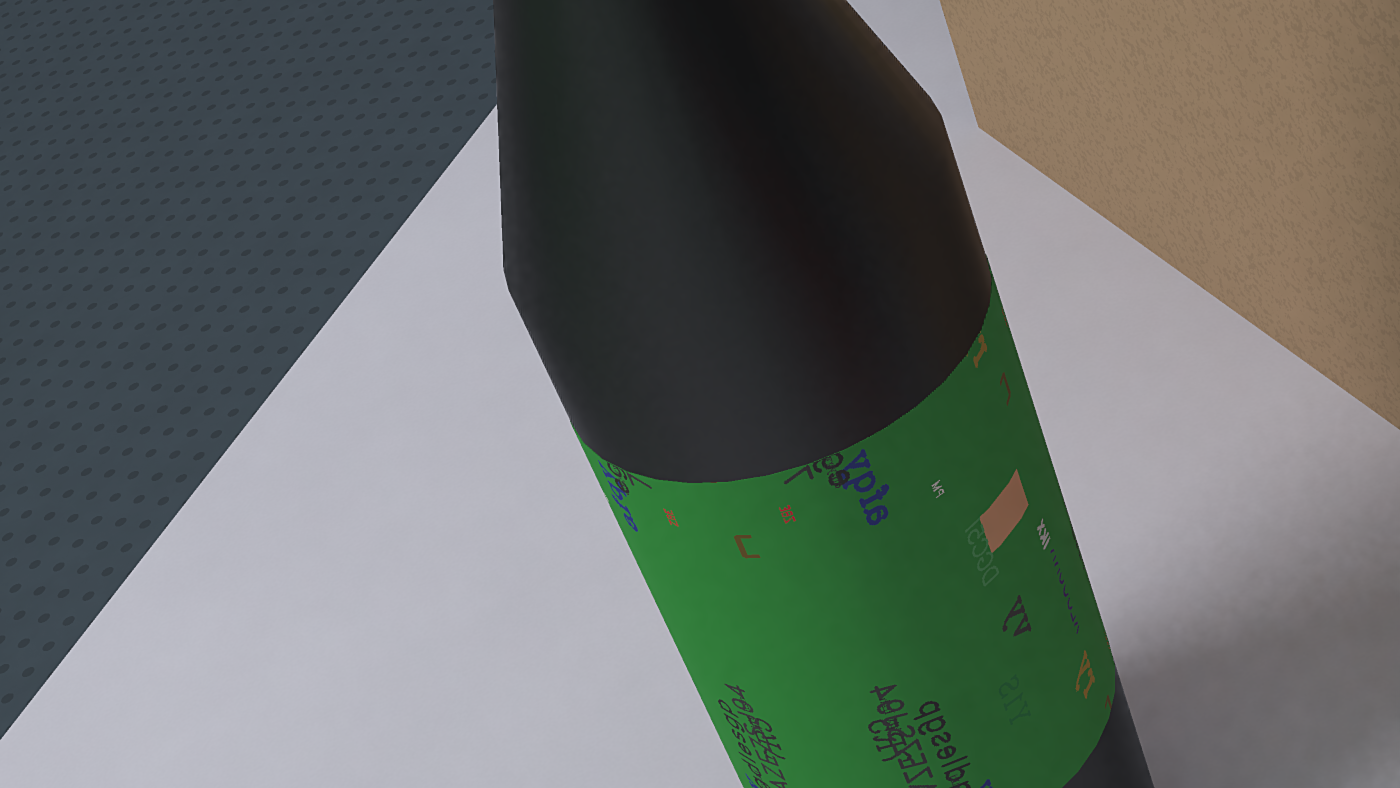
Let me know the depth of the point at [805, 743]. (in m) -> 0.323 m
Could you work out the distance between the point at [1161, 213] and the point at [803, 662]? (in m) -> 0.197 m
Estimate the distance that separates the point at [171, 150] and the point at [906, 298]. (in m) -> 2.255 m
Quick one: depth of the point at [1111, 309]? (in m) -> 0.482 m
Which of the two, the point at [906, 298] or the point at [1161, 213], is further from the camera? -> The point at [1161, 213]
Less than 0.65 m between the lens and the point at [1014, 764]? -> Yes
